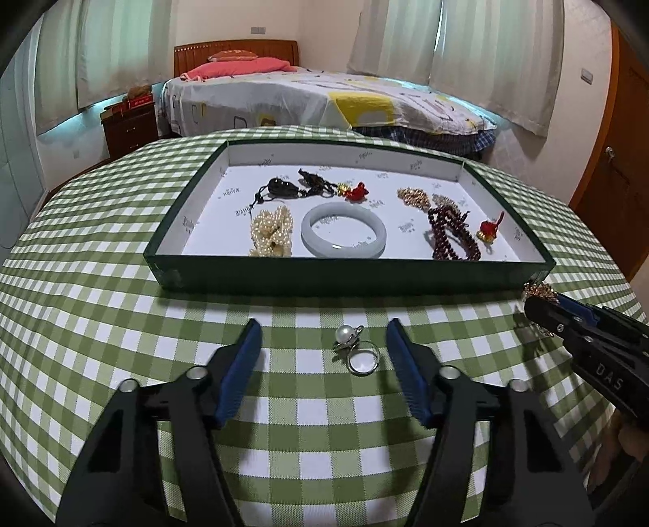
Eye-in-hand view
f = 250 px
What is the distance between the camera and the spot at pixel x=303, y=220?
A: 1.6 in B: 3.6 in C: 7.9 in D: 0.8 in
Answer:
C: 7.9 in
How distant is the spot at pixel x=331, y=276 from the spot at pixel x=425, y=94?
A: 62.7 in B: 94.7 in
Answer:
A: 62.7 in
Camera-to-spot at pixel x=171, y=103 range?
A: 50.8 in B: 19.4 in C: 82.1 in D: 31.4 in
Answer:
A: 50.8 in
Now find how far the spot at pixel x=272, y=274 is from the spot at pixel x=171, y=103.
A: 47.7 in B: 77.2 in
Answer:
B: 77.2 in
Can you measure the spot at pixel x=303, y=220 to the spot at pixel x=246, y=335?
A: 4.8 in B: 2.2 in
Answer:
A: 4.8 in
